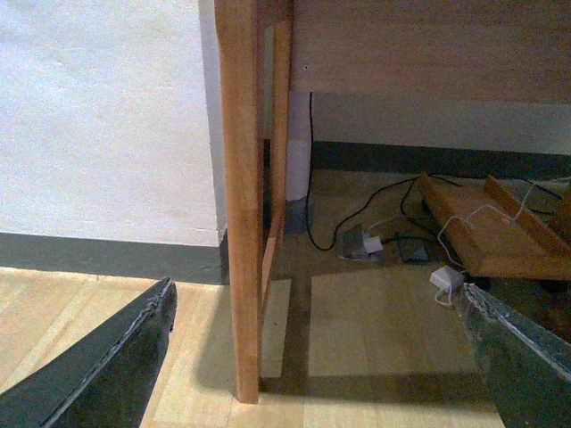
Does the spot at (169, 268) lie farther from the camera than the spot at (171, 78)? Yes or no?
yes

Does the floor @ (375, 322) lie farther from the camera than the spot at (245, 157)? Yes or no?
yes

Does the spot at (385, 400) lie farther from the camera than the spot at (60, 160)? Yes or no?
no

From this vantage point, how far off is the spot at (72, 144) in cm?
66.5 cm

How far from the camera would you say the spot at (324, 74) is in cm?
68.6 cm

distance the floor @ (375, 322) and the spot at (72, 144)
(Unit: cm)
69.3 cm

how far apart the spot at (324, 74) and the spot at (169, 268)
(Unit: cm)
54.9 cm

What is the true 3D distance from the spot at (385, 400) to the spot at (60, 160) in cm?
74.4 cm

